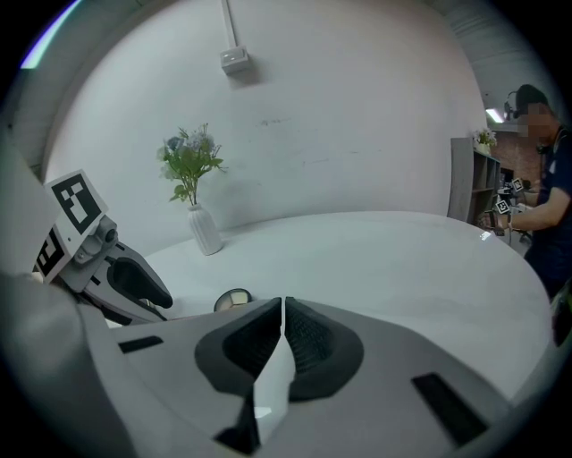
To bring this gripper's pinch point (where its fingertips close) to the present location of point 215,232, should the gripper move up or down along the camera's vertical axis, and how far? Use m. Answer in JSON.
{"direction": "up", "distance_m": 0.047}

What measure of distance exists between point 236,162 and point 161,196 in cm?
33.6

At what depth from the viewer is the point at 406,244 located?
0.622 feet

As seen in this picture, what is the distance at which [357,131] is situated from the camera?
0.362 metres

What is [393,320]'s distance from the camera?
9.6cm

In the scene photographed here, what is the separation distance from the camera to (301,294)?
15.7cm

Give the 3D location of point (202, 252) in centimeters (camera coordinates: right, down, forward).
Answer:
(-21.0, 5.8, 30.8)

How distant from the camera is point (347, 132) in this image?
36.5cm

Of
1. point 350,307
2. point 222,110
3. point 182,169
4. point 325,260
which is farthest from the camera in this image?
point 222,110

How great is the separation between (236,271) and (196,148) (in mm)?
281

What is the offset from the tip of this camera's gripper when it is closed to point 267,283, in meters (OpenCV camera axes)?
(-0.019, 0.025, 0.083)

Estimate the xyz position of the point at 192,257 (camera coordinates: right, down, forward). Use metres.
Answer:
(-0.247, 0.073, 0.315)

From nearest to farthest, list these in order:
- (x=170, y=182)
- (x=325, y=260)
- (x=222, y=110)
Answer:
1. (x=325, y=260)
2. (x=222, y=110)
3. (x=170, y=182)

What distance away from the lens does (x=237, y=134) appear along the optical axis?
1.170ft

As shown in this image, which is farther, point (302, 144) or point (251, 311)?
point (302, 144)

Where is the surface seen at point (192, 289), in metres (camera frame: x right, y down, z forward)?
(-0.163, 0.104, 0.199)

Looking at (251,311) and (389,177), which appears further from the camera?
(389,177)

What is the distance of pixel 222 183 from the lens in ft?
1.349

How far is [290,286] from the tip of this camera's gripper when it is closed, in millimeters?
73

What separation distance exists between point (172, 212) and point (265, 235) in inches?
16.09

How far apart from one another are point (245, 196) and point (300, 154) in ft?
0.736

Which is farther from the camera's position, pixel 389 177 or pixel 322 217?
pixel 389 177

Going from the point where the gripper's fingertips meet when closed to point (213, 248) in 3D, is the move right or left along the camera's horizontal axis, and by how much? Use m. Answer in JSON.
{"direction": "left", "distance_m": 0.169}

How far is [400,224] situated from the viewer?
25.2cm

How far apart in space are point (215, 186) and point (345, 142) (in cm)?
45.4

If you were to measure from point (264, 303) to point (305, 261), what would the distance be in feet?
0.423

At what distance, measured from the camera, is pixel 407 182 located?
0.427 metres
